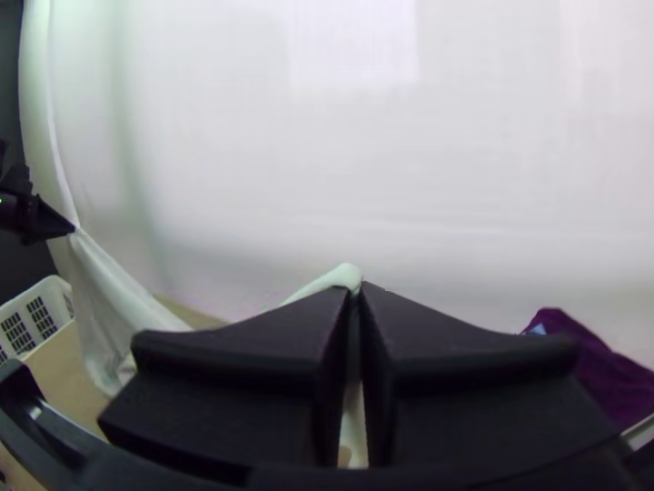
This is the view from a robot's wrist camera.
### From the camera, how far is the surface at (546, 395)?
34 millimetres

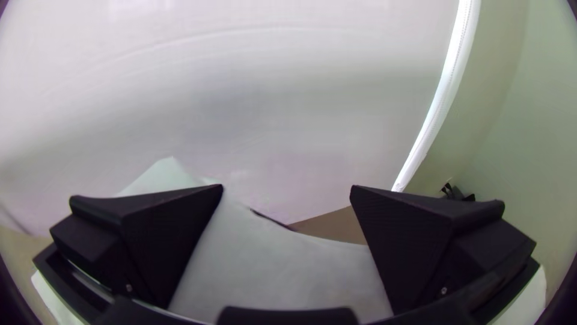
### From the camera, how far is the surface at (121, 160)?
207 millimetres

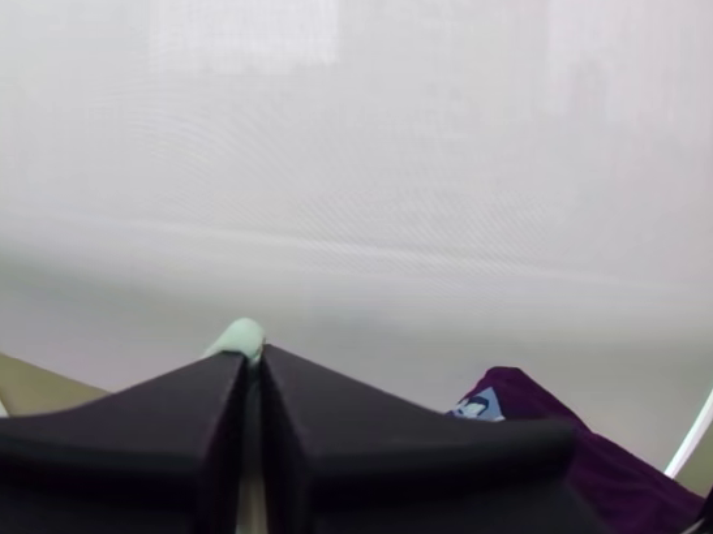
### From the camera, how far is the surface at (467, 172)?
456 millimetres

